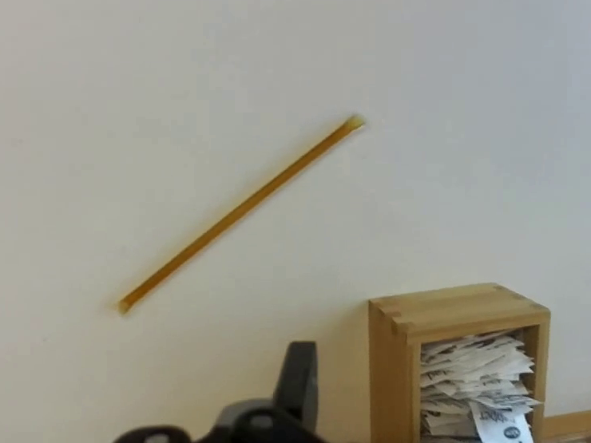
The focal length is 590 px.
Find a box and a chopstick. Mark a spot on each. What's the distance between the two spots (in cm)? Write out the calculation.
Box: at (454, 309), depth ≈ 33.9 cm
Chopstick: at (240, 214), depth ≈ 31.7 cm
Difference in the image plane ≈ 13.0 cm
Depth difference = 33.9 - 31.7 = 2.2 cm
Distance = √(difference in the image plane² + depth difference²) = √(13.0² + 2.2²) = 13.2 cm
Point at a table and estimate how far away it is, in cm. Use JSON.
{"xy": [50, 142], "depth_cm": 28.0}
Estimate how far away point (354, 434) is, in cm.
38.3
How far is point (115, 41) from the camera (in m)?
0.277
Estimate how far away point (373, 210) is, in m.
0.343
